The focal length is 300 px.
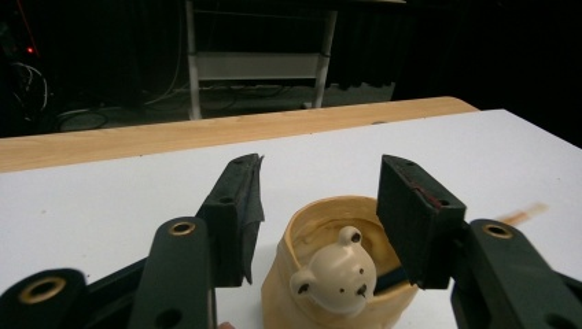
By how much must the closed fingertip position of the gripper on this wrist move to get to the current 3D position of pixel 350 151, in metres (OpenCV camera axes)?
(0.062, -0.024, 0.249)

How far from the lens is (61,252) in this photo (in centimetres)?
21.2

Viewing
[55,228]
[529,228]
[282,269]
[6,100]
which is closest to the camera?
[282,269]

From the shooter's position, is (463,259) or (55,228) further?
(55,228)

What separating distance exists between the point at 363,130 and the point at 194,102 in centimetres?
132.3

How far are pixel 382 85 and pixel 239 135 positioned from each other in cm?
229.8

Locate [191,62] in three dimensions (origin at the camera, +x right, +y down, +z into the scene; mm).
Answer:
(-484, -498, 1438)

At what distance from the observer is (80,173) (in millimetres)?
278

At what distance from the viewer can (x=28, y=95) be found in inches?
53.26

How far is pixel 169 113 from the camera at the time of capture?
5.705 ft

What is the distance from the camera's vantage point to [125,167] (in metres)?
0.293

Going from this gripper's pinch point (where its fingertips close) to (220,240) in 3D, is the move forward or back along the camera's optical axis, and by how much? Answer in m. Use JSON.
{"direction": "back", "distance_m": 0.039}

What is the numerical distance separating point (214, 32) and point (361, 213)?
5.020ft

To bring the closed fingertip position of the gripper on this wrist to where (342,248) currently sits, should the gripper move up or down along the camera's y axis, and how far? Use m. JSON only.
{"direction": "down", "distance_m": 0.026}

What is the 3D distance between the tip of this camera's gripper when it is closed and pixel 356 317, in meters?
0.065

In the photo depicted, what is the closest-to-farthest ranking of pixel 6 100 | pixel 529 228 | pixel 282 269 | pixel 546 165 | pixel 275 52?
1. pixel 282 269
2. pixel 529 228
3. pixel 546 165
4. pixel 6 100
5. pixel 275 52

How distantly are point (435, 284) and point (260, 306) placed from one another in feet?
0.482

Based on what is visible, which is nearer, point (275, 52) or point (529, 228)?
point (529, 228)

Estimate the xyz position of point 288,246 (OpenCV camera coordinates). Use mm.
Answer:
(-1, 39, 144)

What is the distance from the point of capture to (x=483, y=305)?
64 millimetres

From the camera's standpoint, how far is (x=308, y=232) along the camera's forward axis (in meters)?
0.175

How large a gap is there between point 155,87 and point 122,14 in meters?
0.452

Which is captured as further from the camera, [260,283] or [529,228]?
[529,228]

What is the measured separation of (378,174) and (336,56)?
1.918 metres

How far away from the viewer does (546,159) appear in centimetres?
40.7

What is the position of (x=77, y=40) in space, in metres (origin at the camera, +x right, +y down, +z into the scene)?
(-0.982, -0.573, 1.355)

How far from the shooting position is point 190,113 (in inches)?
64.56
